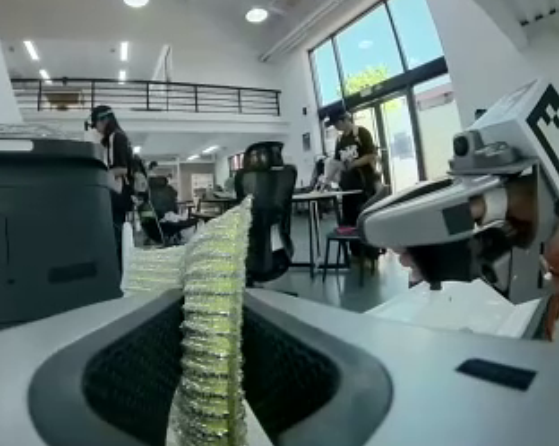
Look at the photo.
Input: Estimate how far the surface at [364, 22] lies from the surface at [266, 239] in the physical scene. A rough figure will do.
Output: ~5.7 m
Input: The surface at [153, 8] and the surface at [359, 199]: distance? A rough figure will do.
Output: My estimate is 5.6 m.
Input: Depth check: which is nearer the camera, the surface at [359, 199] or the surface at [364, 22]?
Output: the surface at [359, 199]
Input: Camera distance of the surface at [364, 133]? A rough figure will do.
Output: The camera is 2.6 m from the surface at [364, 133].
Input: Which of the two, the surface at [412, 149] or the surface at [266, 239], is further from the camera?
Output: That would be the surface at [412, 149].
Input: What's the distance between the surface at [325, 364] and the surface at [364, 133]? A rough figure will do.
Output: Straight line: 2.8 m.
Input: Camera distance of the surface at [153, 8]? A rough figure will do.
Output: The depth is 4.0 m.
